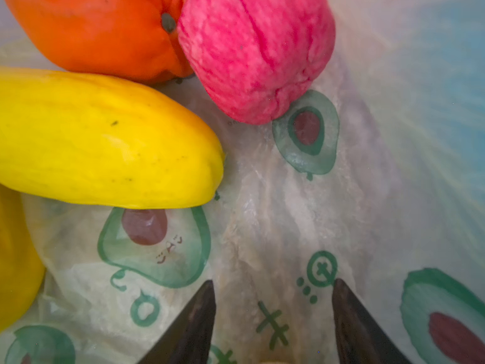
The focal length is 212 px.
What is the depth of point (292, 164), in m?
0.123
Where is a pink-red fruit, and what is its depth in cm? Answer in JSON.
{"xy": [256, 53], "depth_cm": 7.5}
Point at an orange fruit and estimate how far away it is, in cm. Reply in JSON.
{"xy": [100, 30], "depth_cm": 8.6}
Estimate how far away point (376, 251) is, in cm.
11.3
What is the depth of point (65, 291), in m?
0.115
